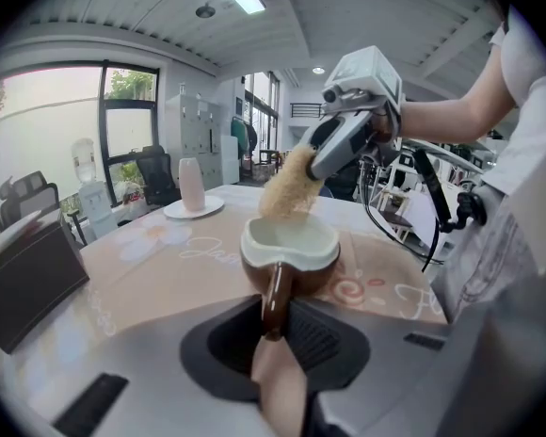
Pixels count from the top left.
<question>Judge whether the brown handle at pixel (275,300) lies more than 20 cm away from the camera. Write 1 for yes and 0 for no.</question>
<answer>0</answer>
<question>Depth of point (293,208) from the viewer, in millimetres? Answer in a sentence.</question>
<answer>In this image, the depth of point (293,208) is roughly 162 mm.</answer>
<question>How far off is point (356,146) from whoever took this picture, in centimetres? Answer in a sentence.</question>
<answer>From the lens, point (356,146) is about 14 cm away.</answer>
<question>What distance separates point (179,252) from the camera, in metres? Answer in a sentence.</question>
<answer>In this image, the depth of point (179,252) is roughly 0.19 m.</answer>
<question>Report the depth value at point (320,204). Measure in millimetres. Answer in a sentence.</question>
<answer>The distance between the lens and point (320,204) is 414 mm.</answer>
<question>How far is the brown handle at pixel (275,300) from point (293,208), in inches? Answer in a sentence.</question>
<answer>Going straight from the brown handle at pixel (275,300) to point (293,208) covers 4 in.</answer>
